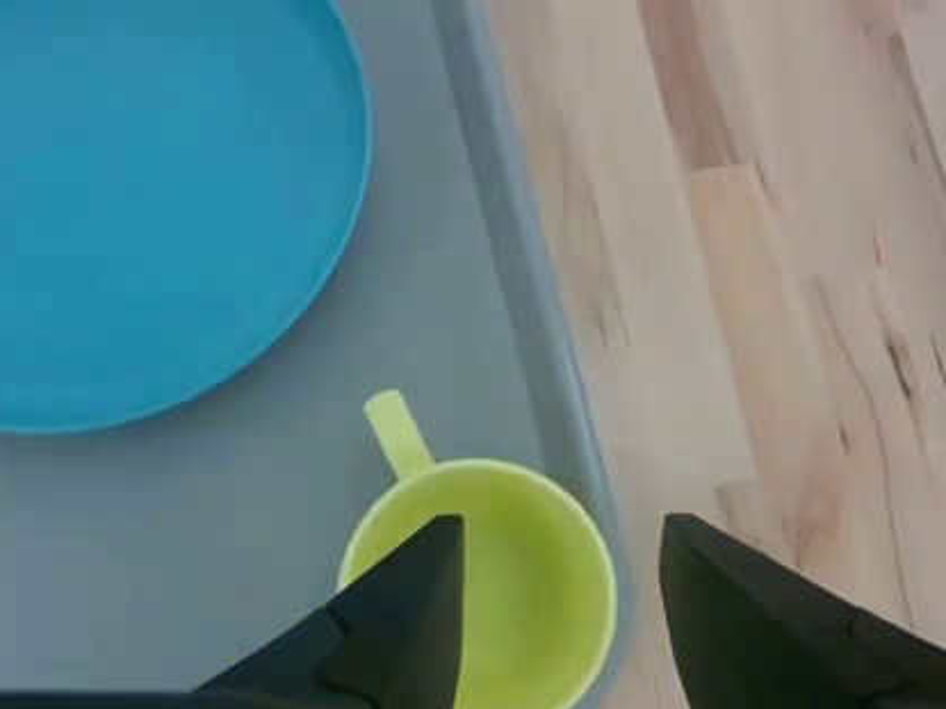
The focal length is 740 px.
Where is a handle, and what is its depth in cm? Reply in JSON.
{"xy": [386, 409], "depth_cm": 24.9}
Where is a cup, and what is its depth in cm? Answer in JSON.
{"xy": [539, 559], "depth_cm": 29.0}
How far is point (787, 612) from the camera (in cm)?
7.4
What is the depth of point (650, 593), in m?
0.326
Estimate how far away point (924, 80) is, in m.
0.375
